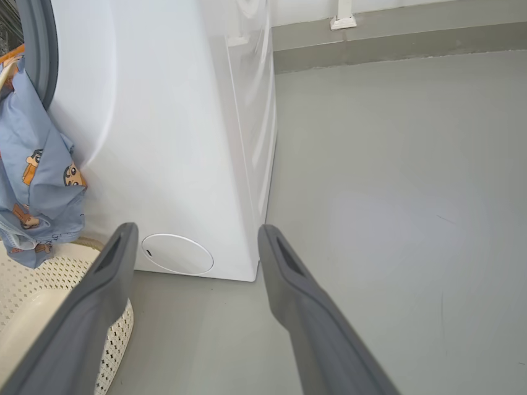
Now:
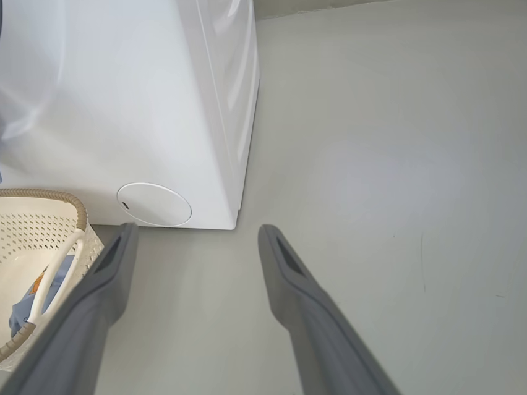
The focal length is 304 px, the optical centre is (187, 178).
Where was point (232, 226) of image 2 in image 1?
[252, 278]
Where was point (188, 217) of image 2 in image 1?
[209, 267]
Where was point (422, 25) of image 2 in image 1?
[434, 84]
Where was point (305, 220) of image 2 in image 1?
[325, 276]
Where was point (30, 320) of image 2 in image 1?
hidden
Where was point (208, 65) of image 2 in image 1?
[238, 133]
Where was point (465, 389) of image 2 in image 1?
out of view
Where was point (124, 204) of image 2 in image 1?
[148, 251]
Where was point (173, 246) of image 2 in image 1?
[192, 295]
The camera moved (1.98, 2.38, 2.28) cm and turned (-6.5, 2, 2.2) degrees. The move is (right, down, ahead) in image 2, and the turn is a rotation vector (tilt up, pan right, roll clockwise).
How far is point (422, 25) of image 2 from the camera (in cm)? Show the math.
Match in image 1: (434, 84)
Lens distortion: too large to triangulate
Estimated depth ~ 67.5 cm
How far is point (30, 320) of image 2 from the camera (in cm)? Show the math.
Match in image 1: hidden, so can't triangulate
Estimated depth ~ 29.4 cm
